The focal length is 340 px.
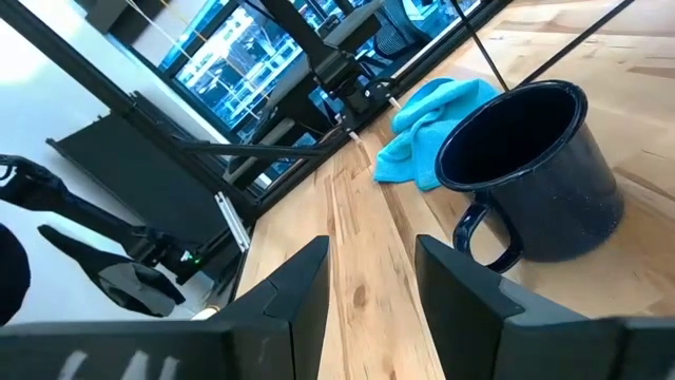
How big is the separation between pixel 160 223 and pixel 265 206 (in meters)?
2.667

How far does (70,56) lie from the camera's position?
0.636 metres

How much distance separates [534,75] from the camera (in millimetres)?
427

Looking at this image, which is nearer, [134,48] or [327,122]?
[327,122]

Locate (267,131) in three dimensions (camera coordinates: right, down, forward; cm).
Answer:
(-27.1, -21.0, 120.8)

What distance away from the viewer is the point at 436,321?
0.088 metres

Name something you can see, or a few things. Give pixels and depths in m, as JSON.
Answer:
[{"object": "black mug", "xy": [538, 181], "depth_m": 0.197}, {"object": "crumpled teal cloth", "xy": [432, 120], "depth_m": 0.475}]

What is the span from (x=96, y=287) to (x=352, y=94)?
2886 millimetres

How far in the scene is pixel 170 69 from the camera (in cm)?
360.4

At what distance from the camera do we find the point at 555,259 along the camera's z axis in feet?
0.792

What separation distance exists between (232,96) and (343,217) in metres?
3.508

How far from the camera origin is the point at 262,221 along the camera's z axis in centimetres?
79.8

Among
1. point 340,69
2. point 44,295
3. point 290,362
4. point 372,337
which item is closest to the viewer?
point 290,362

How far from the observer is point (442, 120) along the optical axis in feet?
1.546

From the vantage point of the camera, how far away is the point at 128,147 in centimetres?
308.6

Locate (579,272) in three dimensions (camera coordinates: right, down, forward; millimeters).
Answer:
(159, 56, 229)

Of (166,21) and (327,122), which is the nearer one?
(327,122)

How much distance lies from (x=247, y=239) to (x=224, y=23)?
3.351m
